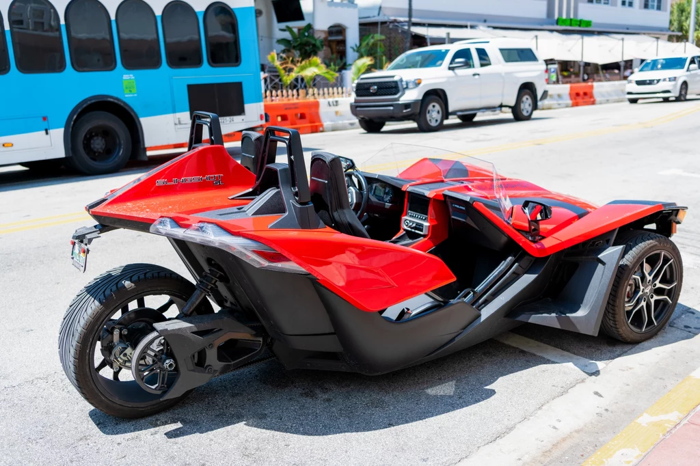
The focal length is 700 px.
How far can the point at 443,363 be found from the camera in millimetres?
4074

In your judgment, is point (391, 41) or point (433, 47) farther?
point (391, 41)

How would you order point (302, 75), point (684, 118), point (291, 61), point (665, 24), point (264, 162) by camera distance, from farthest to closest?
1. point (665, 24)
2. point (291, 61)
3. point (302, 75)
4. point (684, 118)
5. point (264, 162)

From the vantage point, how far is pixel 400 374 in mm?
3928

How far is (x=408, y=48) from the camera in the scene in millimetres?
28797

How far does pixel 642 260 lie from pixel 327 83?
83.5 ft

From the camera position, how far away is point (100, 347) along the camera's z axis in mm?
3375

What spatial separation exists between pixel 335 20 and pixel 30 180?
18942 mm

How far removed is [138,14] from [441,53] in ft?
27.2

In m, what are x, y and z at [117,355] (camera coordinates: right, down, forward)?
(-1.12, 0.59, 3.36)

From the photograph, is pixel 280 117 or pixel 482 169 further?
pixel 280 117

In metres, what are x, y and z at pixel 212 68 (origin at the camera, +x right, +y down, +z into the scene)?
(-2.53, -3.03, 12.86)

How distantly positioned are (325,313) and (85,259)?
121cm

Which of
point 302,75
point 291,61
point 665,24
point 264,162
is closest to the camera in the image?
point 264,162

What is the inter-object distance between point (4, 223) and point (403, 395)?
19.5 ft

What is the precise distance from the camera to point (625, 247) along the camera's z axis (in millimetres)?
4160

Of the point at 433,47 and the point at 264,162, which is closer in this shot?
the point at 264,162

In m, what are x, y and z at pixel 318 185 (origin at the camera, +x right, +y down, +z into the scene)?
(-0.16, -0.24, 3.58)

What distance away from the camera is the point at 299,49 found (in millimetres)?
26656

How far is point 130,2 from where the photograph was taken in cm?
1167

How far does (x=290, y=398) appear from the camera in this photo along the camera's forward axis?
3.66 meters

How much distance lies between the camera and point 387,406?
3.58m

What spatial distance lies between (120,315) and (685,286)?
4170mm
